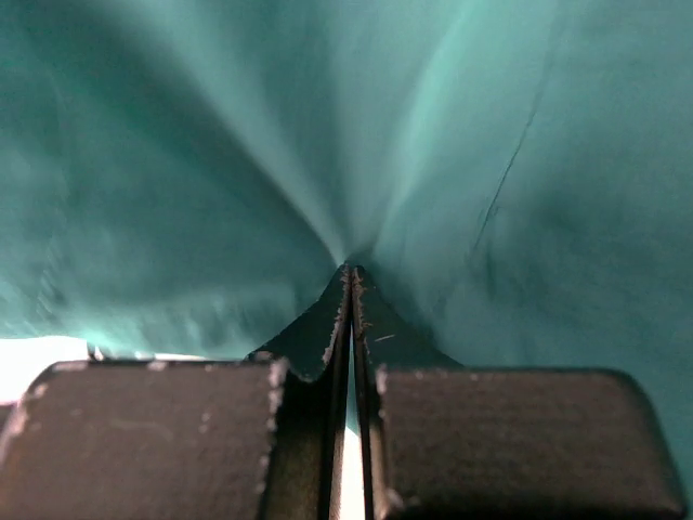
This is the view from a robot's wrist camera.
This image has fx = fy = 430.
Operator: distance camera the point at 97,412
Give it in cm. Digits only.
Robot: 3.3
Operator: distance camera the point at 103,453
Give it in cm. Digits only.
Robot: 3.1
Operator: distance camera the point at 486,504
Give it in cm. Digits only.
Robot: 2.8
